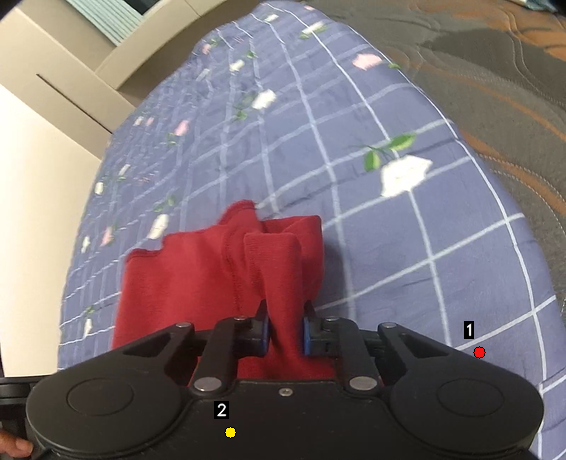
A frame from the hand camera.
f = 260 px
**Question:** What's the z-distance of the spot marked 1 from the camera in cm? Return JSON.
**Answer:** {"estimate_cm": 12.8}

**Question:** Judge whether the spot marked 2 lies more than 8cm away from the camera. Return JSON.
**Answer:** {"estimate": false}

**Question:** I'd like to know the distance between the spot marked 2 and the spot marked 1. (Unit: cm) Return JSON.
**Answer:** {"estimate_cm": 16.6}

